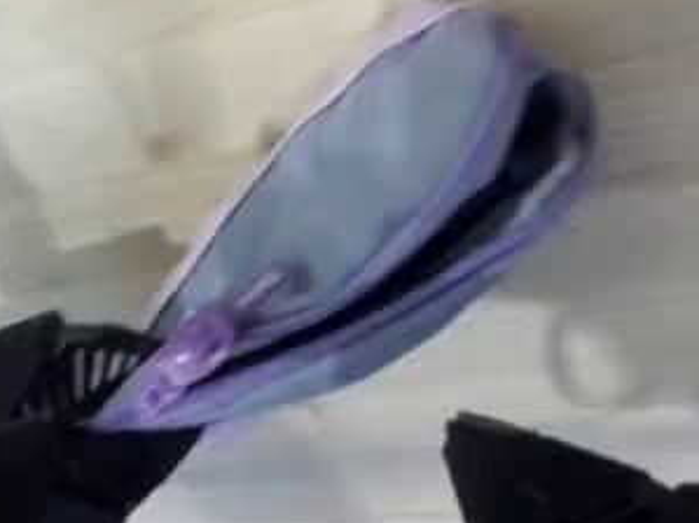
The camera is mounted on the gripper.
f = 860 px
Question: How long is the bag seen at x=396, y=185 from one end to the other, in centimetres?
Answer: Looks like 16.6 cm.

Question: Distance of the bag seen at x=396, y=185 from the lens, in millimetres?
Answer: The bag seen at x=396, y=185 sits about 249 mm away.

